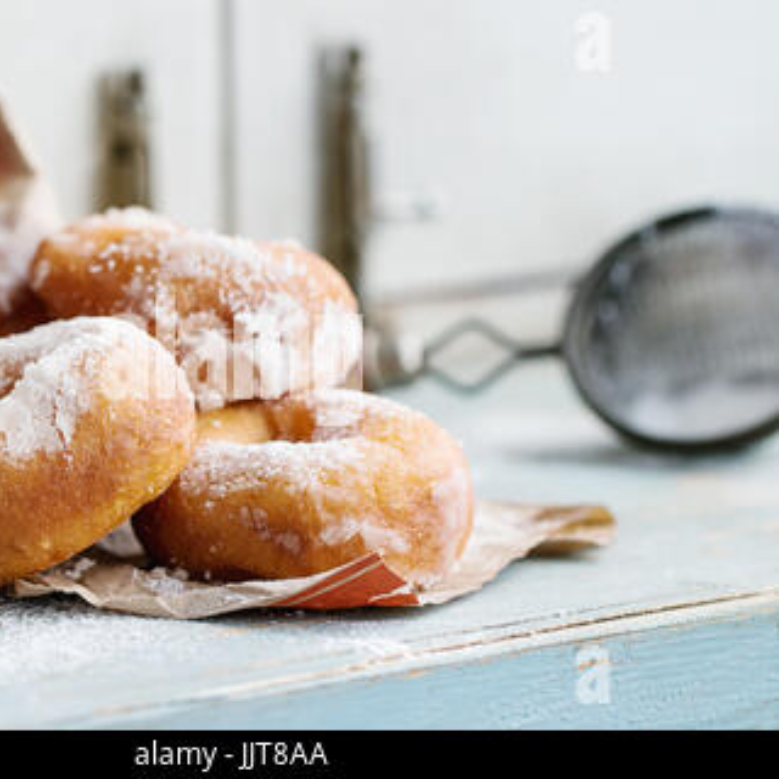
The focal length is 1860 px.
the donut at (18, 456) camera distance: 402 millimeters.
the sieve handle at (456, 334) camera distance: 679 millimeters.
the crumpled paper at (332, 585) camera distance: 401 millimeters.
